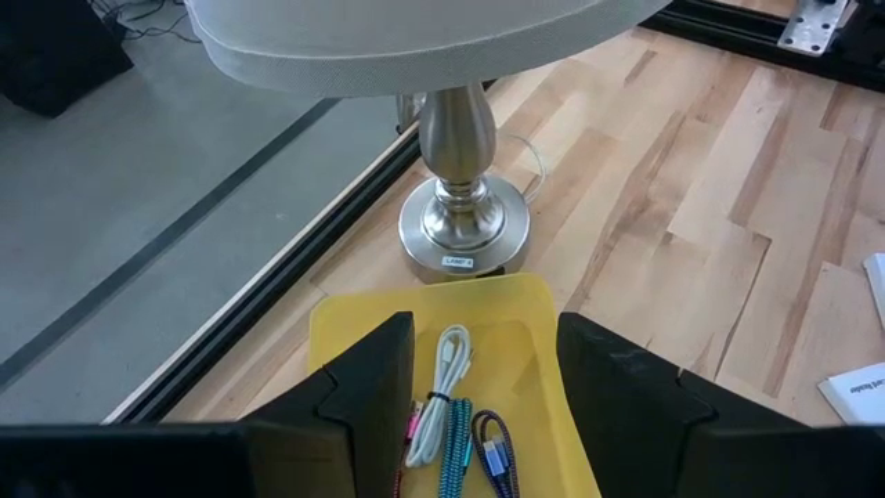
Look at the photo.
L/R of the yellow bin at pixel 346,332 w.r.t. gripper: left
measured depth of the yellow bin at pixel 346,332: 14.6 inches
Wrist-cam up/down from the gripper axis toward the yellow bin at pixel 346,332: down
